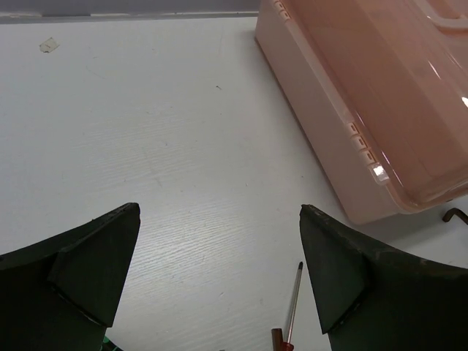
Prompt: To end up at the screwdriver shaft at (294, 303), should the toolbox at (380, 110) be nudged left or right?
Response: left

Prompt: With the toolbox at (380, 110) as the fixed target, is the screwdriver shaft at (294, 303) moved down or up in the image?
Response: up

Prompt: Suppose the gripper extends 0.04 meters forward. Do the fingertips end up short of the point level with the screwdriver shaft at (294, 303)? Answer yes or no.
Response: no

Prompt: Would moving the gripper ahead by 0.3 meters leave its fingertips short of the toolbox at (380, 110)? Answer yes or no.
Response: no

